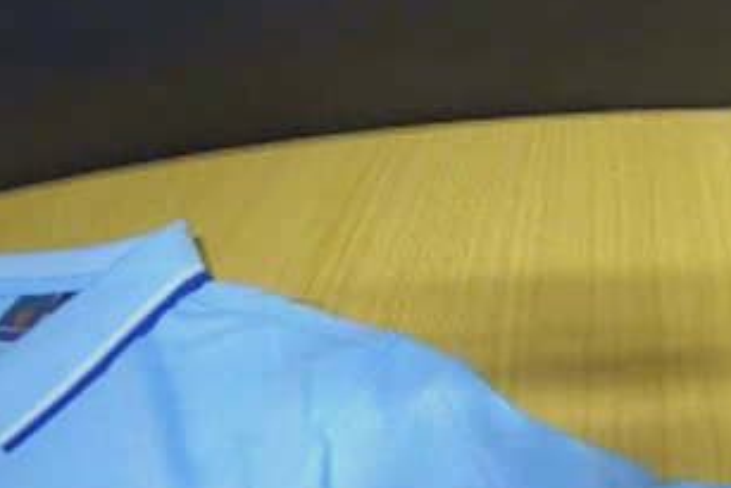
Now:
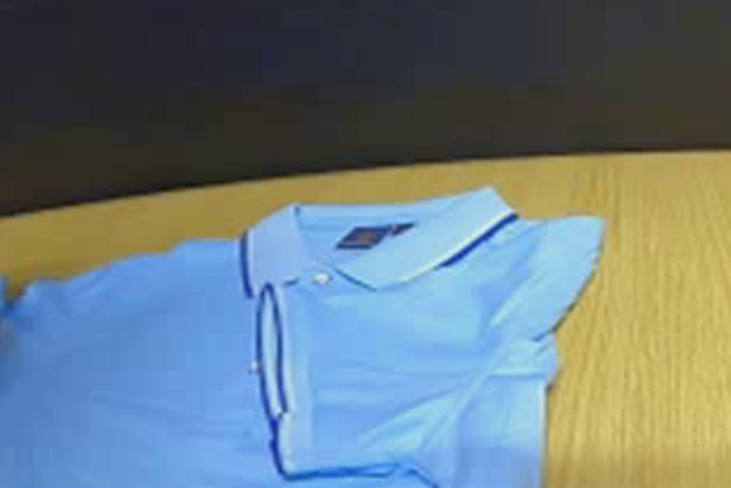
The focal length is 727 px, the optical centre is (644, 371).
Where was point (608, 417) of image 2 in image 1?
out of view
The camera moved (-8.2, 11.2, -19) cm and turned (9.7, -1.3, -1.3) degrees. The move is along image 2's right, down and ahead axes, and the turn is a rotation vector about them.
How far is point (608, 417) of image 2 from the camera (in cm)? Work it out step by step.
In image 1: out of view, so can't triangulate
Depth by eye ≈ 27.9 cm
